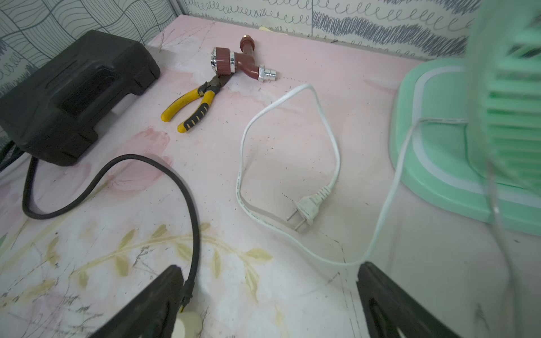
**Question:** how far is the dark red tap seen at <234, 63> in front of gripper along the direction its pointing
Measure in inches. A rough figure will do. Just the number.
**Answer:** 12

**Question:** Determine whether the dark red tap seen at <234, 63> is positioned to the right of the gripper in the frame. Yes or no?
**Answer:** No.

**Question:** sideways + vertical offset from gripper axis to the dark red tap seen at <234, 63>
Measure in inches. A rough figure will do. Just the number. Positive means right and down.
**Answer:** -2, -4

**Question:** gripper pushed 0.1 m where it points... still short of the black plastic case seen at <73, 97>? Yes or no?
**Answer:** Yes.

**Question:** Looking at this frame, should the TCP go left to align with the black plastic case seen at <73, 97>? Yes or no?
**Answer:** Yes.

